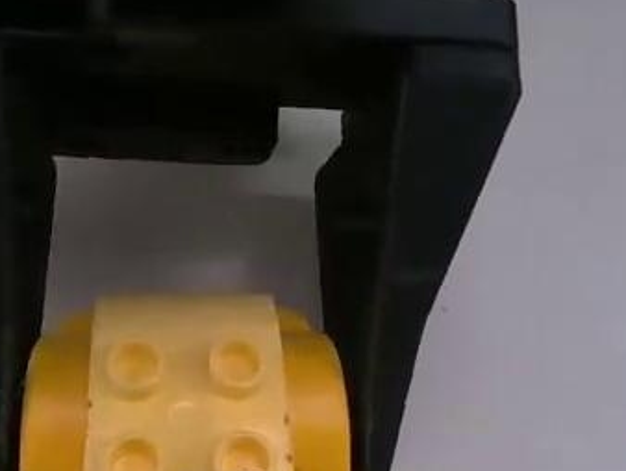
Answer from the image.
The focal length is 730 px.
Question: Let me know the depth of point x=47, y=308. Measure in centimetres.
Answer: Depth: 15.5 cm.

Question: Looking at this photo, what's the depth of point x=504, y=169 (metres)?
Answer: About 0.204 m from the camera.

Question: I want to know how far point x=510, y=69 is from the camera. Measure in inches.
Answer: Somewhere near 4.5 in.

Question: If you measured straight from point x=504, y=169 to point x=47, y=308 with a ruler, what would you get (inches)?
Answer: Looks like 4.9 in.

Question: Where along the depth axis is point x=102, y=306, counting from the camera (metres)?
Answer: Its depth is about 0.120 m.

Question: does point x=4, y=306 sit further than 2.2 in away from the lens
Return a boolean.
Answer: True

